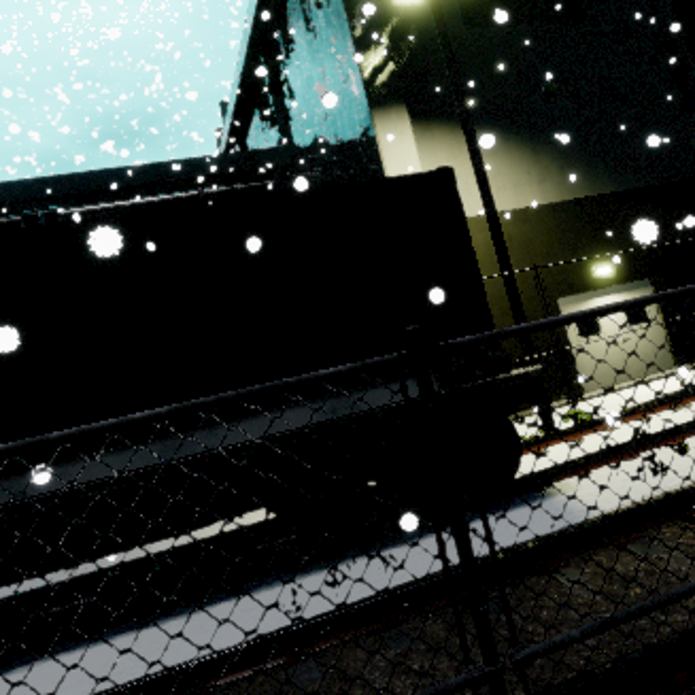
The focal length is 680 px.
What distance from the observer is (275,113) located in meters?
25.9

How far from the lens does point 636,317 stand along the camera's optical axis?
18210 mm

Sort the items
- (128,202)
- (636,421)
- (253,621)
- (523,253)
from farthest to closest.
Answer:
(128,202) → (523,253) → (636,421) → (253,621)

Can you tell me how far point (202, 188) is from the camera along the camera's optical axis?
24141mm

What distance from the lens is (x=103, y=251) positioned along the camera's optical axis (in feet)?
11.1

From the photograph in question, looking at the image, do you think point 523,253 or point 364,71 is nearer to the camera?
point 364,71

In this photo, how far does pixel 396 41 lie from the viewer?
1699 cm

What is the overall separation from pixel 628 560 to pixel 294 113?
2248 cm

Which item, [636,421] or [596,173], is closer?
[636,421]

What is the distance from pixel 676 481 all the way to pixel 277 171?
21.0 m

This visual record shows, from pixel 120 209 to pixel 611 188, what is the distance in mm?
15882

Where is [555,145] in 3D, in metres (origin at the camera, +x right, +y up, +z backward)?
(5.72, 5.63, -17.94)

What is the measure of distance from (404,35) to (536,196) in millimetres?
5579

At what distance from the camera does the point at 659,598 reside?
255 cm

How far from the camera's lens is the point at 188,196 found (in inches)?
933

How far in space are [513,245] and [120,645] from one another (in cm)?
1351

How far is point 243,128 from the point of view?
33848 mm

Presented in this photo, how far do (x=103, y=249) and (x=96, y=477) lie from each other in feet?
13.5

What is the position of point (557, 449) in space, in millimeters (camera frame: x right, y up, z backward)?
(3205, -1453, -10680)

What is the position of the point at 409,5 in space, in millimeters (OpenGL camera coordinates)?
(1659, 9321, -17167)

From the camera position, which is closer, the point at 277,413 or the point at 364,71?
the point at 277,413

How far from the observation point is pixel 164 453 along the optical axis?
7.13m

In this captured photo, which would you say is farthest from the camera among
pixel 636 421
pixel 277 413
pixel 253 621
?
pixel 636 421
